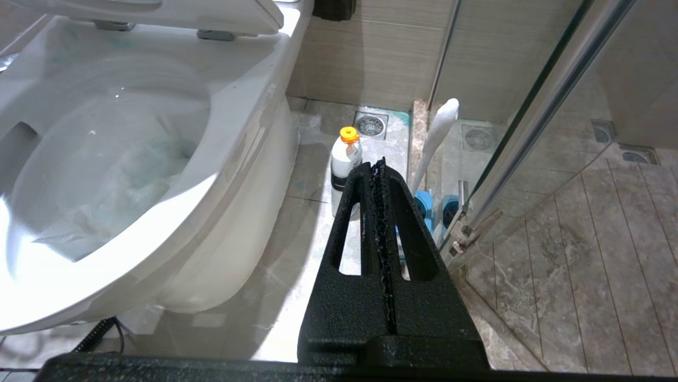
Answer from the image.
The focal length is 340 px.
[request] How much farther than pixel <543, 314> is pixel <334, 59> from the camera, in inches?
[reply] 8.8 inches
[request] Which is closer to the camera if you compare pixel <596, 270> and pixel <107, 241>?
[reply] pixel <107, 241>
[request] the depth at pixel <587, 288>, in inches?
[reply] 29.0 inches
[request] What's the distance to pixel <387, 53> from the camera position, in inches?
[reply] 34.4 inches
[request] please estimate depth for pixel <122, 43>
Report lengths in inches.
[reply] 21.2 inches
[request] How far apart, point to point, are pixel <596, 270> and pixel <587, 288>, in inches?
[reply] 2.1 inches
